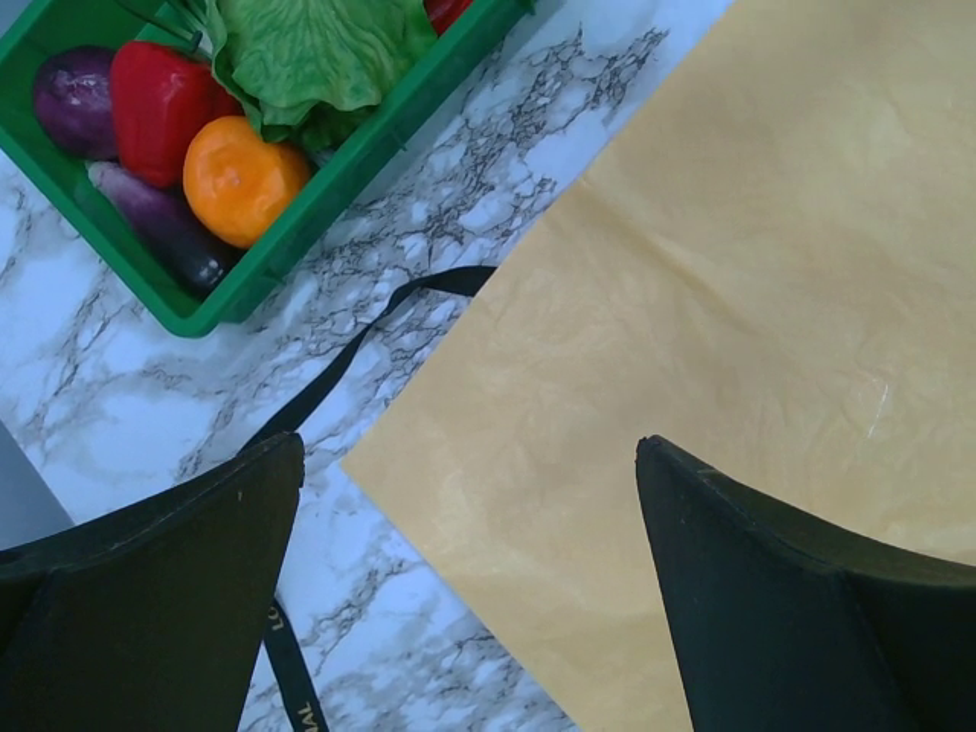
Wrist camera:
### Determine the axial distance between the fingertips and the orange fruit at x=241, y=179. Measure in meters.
Something like 0.249 m.

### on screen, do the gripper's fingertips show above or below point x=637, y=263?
In the 2D image, the gripper's fingertips are below point x=637, y=263.

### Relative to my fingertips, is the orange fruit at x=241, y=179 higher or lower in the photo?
The orange fruit at x=241, y=179 is higher in the photo.

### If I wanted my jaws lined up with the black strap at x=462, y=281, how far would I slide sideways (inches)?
Probably 0.5 in left.

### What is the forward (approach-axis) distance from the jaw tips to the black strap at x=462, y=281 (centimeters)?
Roughly 22.7 cm.

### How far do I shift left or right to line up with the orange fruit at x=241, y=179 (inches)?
5.9 in left or so.

